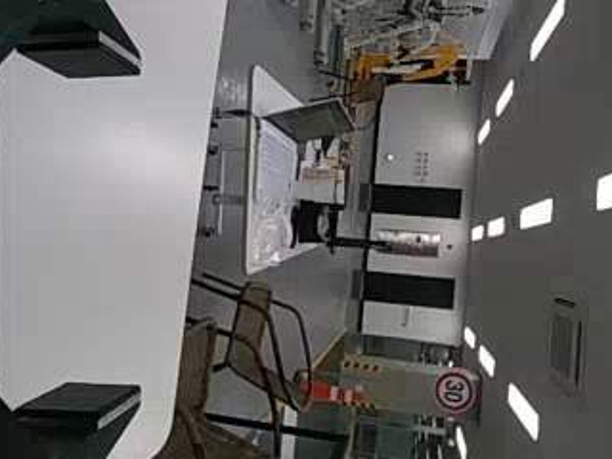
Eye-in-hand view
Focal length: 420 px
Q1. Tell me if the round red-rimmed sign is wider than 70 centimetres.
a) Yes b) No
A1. b

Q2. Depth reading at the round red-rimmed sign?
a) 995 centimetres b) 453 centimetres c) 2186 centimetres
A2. b

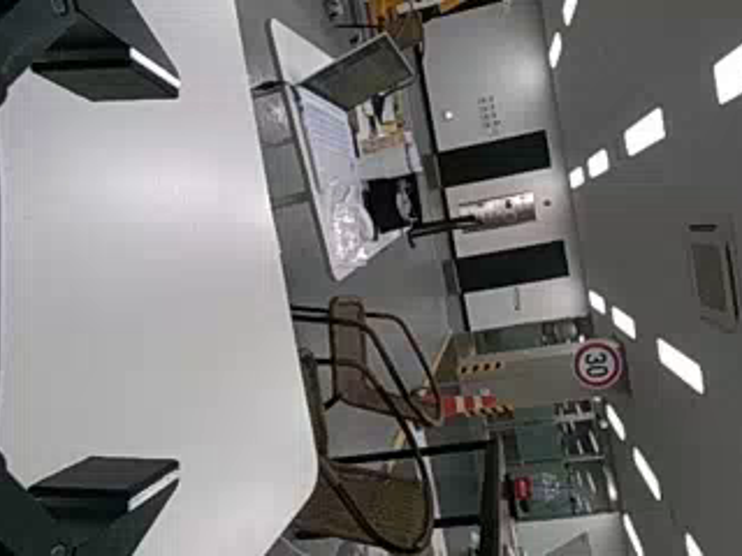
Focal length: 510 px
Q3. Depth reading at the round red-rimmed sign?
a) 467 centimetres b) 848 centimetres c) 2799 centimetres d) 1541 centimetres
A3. a

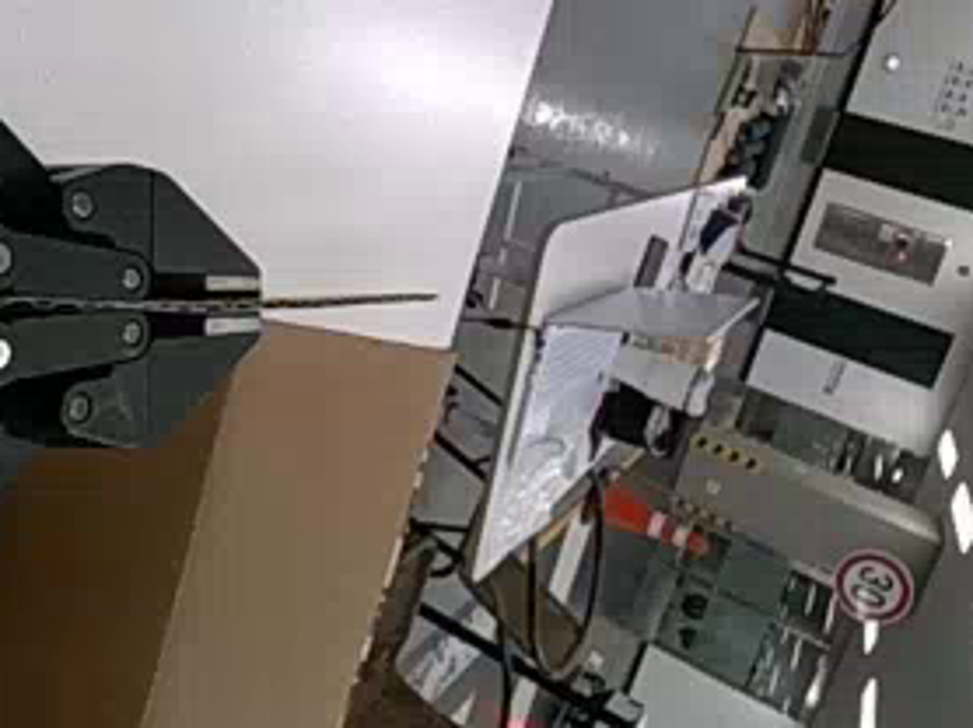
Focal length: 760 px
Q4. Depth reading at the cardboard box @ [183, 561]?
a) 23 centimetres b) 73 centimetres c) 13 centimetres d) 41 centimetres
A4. a

